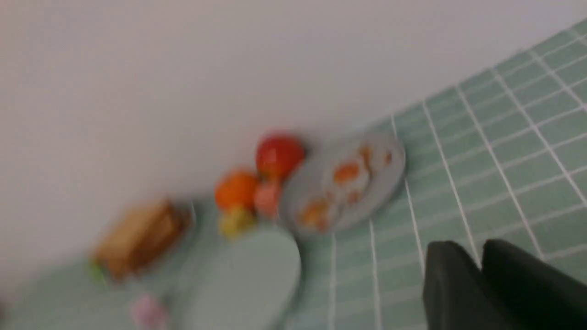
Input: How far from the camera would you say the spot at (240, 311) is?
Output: 47.4 cm
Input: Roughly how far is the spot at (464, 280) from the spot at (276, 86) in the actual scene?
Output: 52.7 cm
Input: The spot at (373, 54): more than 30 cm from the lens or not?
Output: yes
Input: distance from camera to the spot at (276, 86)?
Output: 59.1 cm
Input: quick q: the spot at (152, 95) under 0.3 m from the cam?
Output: no
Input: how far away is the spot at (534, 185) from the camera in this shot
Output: 38.5 cm
